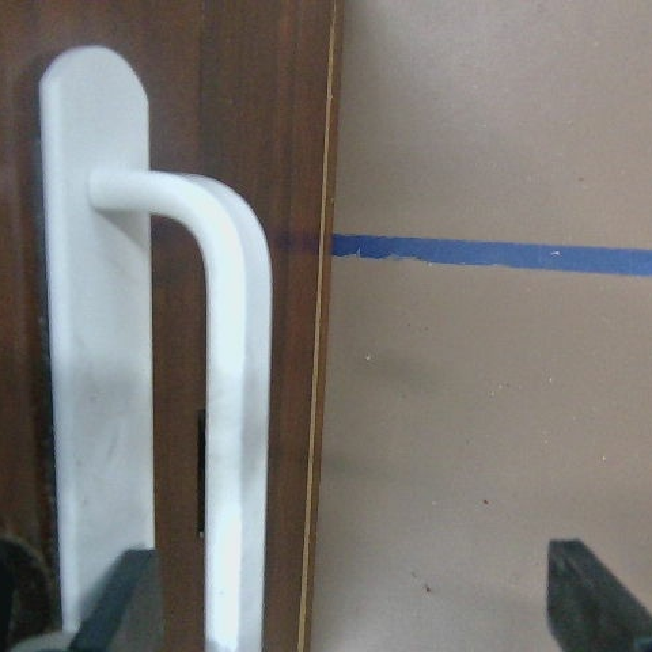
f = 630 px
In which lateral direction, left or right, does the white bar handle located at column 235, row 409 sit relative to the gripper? left
